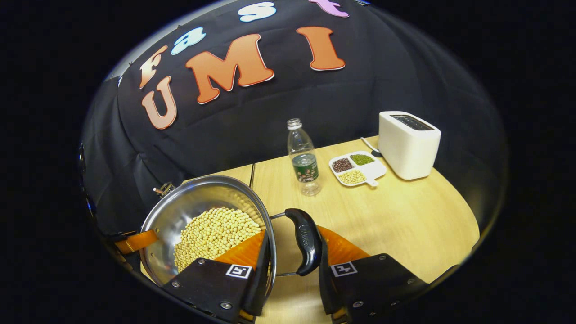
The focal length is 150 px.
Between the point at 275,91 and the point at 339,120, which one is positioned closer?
the point at 275,91

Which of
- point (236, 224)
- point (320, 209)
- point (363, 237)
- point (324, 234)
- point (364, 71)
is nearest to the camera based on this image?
point (324, 234)

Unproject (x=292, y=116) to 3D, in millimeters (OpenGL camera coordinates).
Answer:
(19, 240, -585)

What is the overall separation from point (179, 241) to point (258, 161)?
567 millimetres

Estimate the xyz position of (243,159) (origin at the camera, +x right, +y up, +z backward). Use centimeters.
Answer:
(-22.3, 3.2, -68.7)

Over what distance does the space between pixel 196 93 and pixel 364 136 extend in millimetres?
851

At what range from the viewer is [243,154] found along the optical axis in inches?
26.34

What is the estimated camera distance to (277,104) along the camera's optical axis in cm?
54.6

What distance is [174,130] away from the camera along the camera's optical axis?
21.68 inches

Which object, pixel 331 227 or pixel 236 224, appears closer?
pixel 236 224

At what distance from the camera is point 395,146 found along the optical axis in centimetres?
31.4

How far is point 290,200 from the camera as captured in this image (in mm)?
387

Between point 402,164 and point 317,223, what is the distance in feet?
0.917

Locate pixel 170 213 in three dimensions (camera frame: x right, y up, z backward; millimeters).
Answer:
(-208, -94, -175)

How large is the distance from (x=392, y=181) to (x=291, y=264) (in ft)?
1.133

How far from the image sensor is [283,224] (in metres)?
0.312

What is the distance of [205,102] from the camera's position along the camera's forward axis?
0.494m

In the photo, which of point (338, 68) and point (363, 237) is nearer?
point (363, 237)

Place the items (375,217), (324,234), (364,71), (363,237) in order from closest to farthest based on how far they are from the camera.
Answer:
(324,234) → (363,237) → (375,217) → (364,71)

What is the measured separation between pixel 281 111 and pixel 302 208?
444mm

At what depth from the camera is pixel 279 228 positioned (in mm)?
304

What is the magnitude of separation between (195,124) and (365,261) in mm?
748

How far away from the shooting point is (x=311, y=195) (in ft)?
1.237
